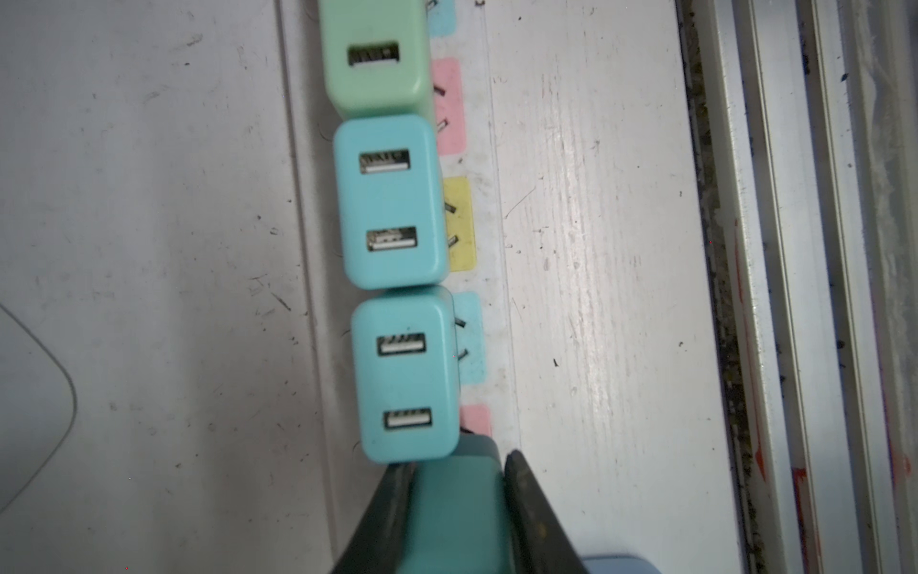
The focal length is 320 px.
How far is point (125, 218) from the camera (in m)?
0.154
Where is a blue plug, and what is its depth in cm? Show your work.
Position in the image: (404, 378)
Endpoints: (400, 291), (414, 460)
Apparent span = √((414 − 400)² + (460 − 291)²) = 170 px
Actual span ≈ 4.1 cm
Distance = focal length × actual span ÷ apparent span = 320 × 4.1 ÷ 170 = 7.7 cm
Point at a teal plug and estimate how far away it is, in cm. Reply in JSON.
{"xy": [457, 517], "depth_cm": 7.4}
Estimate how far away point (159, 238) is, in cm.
15.4
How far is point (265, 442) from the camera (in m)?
0.158
